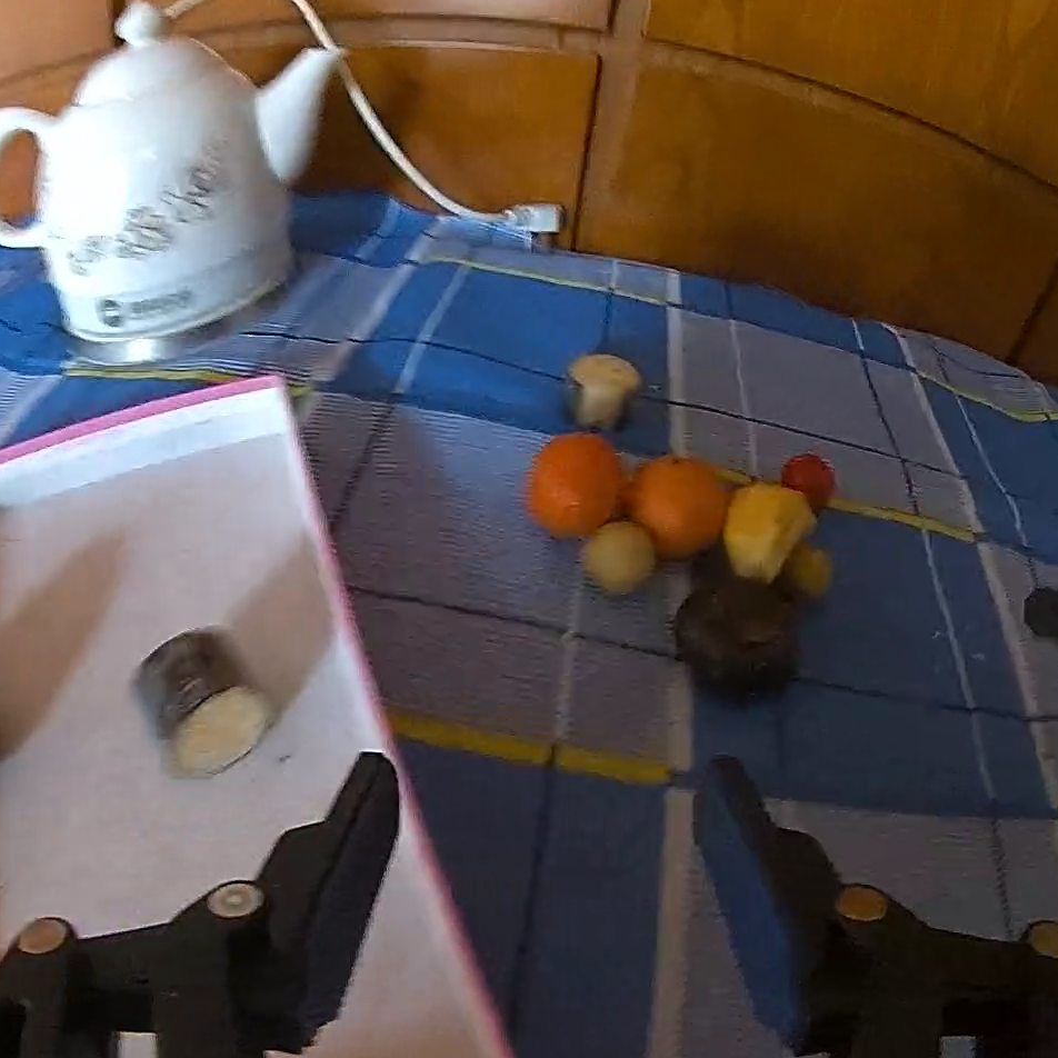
Q1. With the photo rotated by two full turns, is the white kettle to the right or left of the orange at <578, 478>?
A1. Left

Q2. So that the arms' paths don't cross, which object should the right-hand arm in the image handle, the white kettle or the orange at <578, 478>?
A2. The orange

Q3. With y measured upward from the image's bottom edge, is the y of the white kettle greater than the y of the orange at <578, 478>?
A3. Yes

